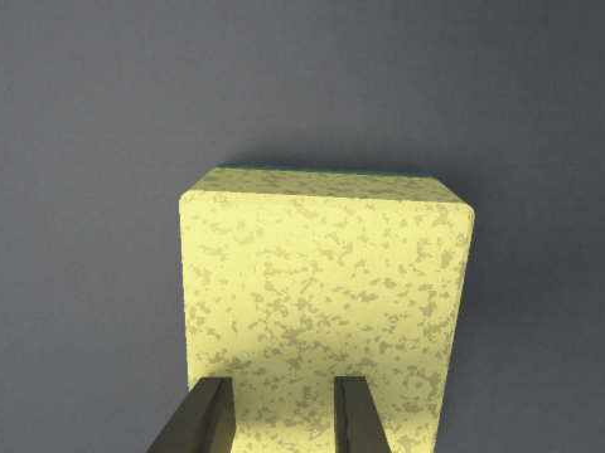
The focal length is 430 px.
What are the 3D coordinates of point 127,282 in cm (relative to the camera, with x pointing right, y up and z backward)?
(-5.9, -1.9, -14.9)

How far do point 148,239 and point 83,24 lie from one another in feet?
0.214

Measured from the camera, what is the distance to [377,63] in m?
0.125

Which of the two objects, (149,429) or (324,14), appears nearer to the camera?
(324,14)

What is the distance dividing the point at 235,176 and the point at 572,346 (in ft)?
0.439

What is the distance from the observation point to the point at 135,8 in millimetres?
122

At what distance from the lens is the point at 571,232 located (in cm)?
13.9

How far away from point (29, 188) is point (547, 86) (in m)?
0.161

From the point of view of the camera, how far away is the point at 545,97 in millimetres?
126

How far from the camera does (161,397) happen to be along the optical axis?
16.4 centimetres

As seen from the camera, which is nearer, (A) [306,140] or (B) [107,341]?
(A) [306,140]

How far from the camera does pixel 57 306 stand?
153mm

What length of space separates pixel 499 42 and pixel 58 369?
0.602 ft

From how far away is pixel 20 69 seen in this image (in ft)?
0.420

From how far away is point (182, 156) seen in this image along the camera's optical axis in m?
0.135

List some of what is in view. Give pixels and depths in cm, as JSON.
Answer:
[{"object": "sponge", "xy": [323, 297], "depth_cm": 10.7}]

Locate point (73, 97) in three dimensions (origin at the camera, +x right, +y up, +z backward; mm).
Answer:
(-67, 38, -130)
